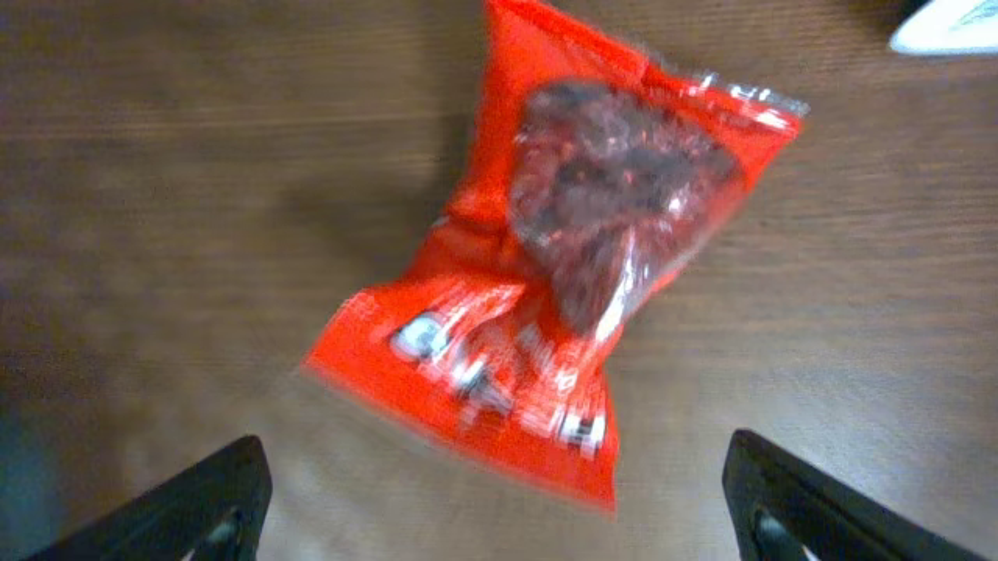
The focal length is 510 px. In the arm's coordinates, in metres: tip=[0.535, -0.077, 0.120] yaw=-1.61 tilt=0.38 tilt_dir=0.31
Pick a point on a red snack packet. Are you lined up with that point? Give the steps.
Red snack packet: at (626, 148)
Where the gripper would land: (526, 364)
Gap right in the picture ≈ 0.029 m
Gap up in the picture ≈ 0.069 m
Picture right, in the arm's axes = (cos(yaw), sin(yaw)) = (cos(-1.61), sin(-1.61)) = (-0.039, -0.999)
Picture up, in the arm's axes = (-sin(yaw), cos(yaw)) = (0.999, -0.039)
Move = gap right × picture right + gap up × picture up = 0.029 × (-0.039, -0.999) + 0.069 × (0.999, -0.039) = (0.068, -0.032) m
Target = tip + move = (0.535, -0.077) + (0.068, -0.032) = (0.603, -0.109) m
Distance to move = √(0.068² + (-0.032)²) = 0.075 m
Lined up (within 0.02 m)? 0.075 ≥ 0.02, so no
